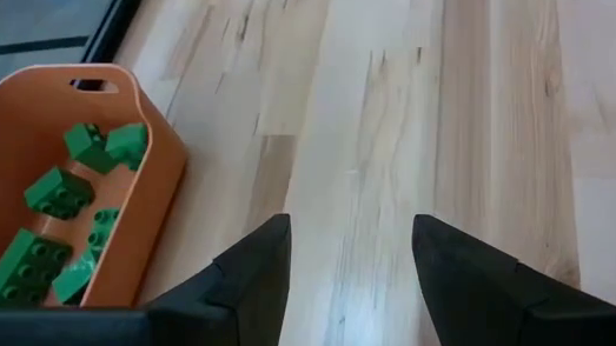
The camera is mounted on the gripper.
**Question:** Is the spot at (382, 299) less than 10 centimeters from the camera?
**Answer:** No

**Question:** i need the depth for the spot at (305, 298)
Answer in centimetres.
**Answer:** Approx. 23.4 centimeters

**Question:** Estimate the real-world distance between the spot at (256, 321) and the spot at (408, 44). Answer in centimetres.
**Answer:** Approx. 26.8 centimeters

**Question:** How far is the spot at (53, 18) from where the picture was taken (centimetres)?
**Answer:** Approx. 226.8 centimeters

